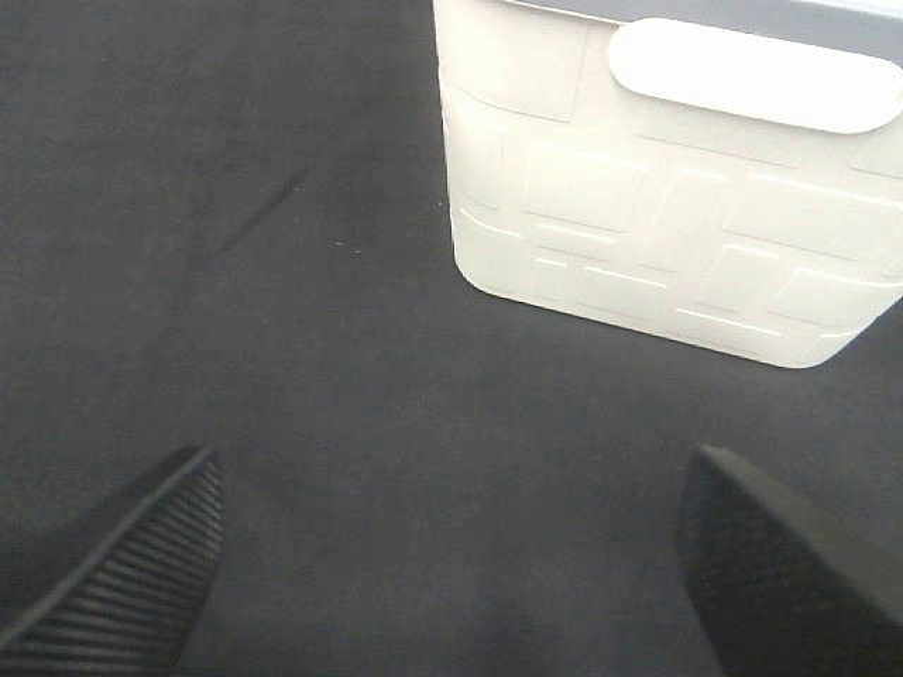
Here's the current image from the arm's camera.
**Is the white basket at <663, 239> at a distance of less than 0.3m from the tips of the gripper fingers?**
yes

